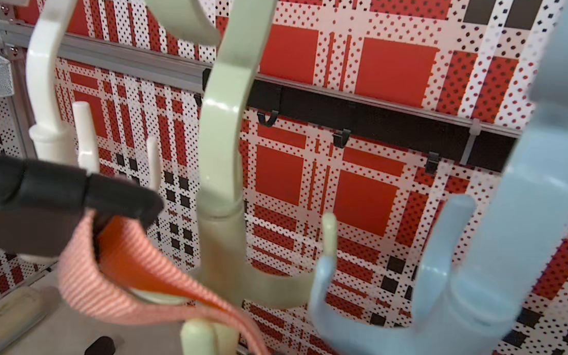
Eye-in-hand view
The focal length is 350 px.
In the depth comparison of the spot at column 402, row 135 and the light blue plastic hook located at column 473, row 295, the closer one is the light blue plastic hook located at column 473, row 295.
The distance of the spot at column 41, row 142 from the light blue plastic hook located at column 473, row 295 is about 15.3 centimetres.
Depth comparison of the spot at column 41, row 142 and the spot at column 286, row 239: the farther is the spot at column 286, row 239.
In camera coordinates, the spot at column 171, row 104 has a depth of 49.3 centimetres.
